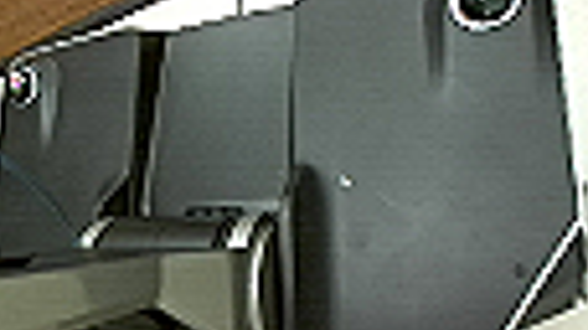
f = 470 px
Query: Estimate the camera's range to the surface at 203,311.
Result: 309 millimeters
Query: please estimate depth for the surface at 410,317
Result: 399 millimeters
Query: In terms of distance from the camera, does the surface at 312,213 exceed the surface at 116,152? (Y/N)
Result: N
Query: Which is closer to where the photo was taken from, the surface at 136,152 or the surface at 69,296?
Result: the surface at 69,296
